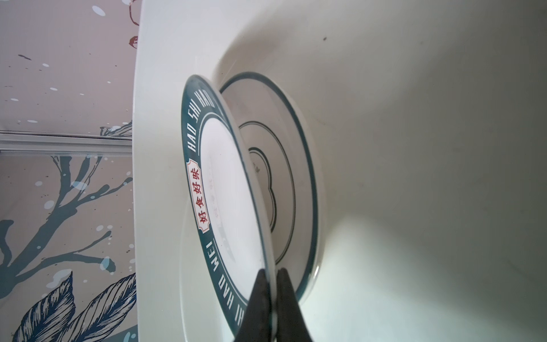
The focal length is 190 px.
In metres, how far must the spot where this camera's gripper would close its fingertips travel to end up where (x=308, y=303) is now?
0.060

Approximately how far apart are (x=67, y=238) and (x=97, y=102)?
0.340 metres

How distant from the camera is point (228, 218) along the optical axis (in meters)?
0.181

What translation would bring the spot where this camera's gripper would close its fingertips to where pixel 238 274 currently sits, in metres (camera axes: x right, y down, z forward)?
(-0.029, 0.035, 0.073)

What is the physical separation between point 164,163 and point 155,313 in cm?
15.5

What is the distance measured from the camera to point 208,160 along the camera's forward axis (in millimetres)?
186

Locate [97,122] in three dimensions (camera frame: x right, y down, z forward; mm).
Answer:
(-406, -99, 447)

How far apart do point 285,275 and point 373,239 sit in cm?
4.8

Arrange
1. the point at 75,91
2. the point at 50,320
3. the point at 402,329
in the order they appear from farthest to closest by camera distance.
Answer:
the point at 50,320 → the point at 75,91 → the point at 402,329

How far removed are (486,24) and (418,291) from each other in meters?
0.096

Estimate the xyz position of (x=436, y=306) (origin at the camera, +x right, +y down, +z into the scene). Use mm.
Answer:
(68, 53, 79)

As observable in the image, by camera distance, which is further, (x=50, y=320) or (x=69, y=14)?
(x=50, y=320)

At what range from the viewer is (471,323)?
2.80 inches

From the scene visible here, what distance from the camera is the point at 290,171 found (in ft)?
0.420

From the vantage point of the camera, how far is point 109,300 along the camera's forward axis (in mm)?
499

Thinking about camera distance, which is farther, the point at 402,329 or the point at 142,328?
the point at 142,328

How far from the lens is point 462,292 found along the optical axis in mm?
73

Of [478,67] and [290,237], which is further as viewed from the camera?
[290,237]

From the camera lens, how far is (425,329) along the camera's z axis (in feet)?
0.270

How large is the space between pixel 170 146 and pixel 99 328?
560 mm

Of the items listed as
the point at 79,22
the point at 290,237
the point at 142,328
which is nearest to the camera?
the point at 290,237

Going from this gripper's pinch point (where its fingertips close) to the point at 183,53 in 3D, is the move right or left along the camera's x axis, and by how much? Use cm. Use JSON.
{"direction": "left", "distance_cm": 7.6}

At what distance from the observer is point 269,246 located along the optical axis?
0.083 meters

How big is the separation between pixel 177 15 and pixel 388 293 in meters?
0.202

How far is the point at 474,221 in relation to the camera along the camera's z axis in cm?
6.9

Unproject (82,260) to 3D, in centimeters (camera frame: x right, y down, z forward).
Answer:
(-47.5, 21.5, 48.1)

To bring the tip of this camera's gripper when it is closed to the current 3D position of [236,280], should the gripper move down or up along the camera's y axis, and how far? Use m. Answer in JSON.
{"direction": "down", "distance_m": 0.041}
